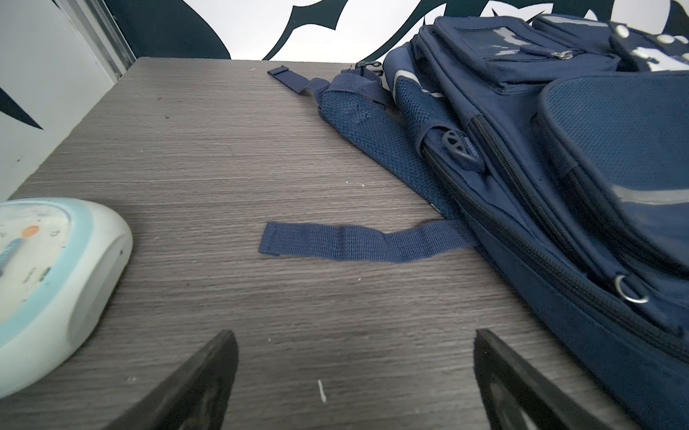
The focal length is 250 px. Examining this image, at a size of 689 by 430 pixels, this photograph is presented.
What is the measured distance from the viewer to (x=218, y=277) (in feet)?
0.568

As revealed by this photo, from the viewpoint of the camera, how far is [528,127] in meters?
0.186

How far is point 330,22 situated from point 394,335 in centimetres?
40.3

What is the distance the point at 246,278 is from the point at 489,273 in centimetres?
17.5

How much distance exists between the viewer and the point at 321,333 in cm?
15.3

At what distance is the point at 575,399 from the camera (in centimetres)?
13.7

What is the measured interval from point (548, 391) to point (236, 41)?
47.7 cm

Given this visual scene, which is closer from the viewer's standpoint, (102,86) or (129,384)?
(129,384)

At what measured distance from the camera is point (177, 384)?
6.7cm

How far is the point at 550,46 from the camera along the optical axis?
0.834ft

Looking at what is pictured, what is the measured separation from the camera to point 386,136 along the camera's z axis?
245mm

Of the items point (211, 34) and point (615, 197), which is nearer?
point (615, 197)

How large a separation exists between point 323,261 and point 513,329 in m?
0.132

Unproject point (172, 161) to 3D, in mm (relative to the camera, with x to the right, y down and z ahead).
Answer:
(-166, -49, 241)

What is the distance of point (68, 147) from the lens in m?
0.248

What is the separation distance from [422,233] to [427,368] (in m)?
0.086

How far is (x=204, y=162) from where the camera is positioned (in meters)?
0.241

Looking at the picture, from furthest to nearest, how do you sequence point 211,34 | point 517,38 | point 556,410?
point 211,34 > point 517,38 > point 556,410

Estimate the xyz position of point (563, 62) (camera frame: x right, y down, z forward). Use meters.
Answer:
(0.193, -0.126, 0.206)

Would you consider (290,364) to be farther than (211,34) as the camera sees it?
No

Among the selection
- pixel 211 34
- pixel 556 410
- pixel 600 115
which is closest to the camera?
pixel 556 410

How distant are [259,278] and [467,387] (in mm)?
142

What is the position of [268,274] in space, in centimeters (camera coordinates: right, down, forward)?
(-5.3, 3.9, 17.5)
